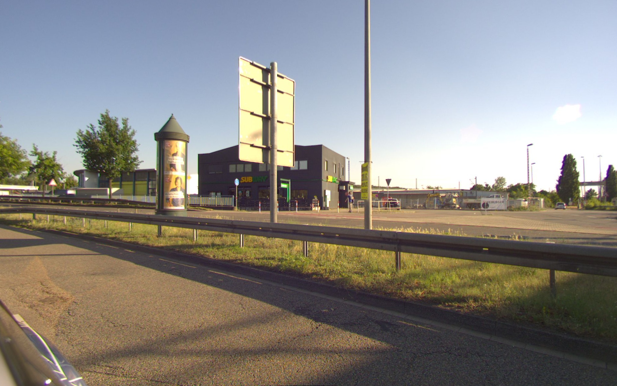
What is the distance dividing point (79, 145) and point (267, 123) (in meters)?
32.9

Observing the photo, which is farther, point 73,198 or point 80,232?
point 73,198

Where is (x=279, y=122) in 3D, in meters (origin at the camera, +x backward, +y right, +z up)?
(-10.80, -0.81, 2.26)

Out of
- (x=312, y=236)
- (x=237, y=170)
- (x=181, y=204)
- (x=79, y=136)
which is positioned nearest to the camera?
(x=312, y=236)

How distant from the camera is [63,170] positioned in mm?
41307

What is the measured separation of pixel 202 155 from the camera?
4349cm

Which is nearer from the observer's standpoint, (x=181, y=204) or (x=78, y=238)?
(x=78, y=238)

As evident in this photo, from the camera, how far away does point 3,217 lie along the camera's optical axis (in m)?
18.9

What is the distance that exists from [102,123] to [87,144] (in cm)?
267

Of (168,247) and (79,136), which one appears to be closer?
(168,247)

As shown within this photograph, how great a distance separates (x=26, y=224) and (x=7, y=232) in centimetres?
257

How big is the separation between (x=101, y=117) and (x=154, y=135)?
77.2ft

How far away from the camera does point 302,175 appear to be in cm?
3782

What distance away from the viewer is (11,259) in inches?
311

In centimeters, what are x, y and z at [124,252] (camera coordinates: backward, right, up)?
(-851, -476, -156)

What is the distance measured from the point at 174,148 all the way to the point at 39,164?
34933 mm

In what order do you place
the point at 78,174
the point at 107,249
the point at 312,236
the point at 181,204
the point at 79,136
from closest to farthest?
the point at 312,236
the point at 107,249
the point at 181,204
the point at 79,136
the point at 78,174

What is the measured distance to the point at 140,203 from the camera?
105ft

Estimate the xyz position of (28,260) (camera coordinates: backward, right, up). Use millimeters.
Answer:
(-7695, -6618, -1594)

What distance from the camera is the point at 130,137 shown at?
35608 mm

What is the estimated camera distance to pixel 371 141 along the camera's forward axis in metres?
8.22

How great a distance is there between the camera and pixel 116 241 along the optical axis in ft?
32.2

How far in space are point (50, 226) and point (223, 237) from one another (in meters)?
10.2
